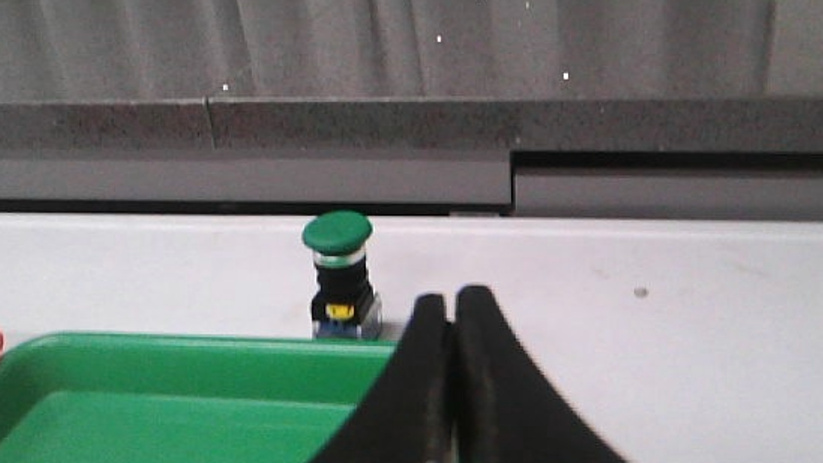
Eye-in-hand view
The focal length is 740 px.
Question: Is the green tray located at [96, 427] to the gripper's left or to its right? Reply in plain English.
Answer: I'm going with left.

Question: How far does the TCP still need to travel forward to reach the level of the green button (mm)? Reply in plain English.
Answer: That'd be 259 mm.

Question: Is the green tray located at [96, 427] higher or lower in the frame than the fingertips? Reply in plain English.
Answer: In the frame, the green tray located at [96, 427] appears lower than the fingertips.

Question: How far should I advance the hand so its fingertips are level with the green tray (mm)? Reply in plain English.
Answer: 205 mm ahead.

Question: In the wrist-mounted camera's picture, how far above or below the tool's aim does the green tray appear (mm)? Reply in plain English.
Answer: Move 197 mm down.

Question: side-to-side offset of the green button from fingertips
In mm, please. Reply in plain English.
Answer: 65 mm left, roughly.

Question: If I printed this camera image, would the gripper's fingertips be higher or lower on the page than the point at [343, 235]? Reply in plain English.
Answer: The gripper's fingertips are lower in the camera image.

